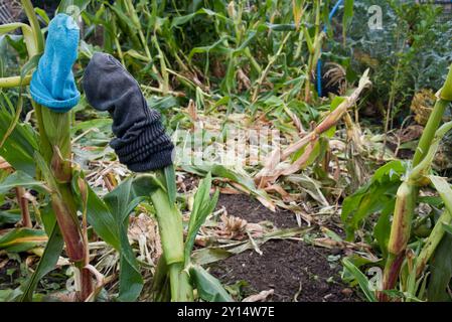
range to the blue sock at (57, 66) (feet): 4
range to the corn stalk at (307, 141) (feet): 6
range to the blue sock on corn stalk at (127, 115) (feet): 4
